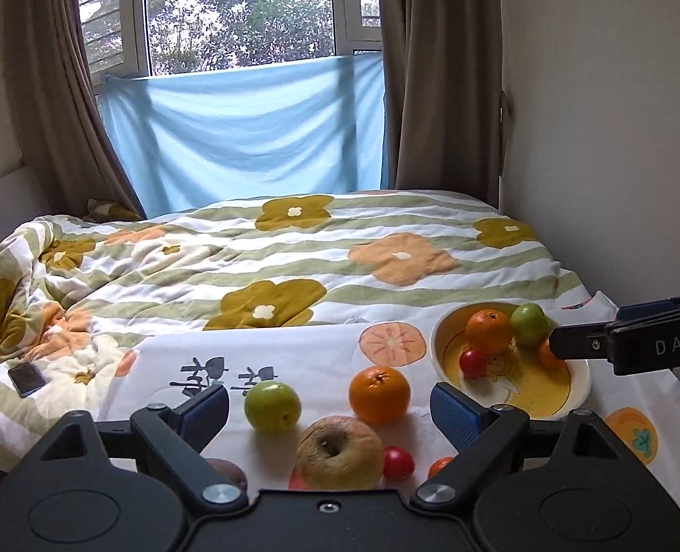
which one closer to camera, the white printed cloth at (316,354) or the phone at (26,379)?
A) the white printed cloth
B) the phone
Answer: A
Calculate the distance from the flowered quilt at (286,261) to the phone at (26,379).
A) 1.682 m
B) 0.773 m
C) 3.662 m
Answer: B
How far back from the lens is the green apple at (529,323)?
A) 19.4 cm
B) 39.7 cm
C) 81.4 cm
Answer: B
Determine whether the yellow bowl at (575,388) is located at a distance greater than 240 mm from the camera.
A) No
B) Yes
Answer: B
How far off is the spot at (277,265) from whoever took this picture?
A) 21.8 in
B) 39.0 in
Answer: B
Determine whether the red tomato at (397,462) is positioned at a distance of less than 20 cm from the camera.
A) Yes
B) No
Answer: B
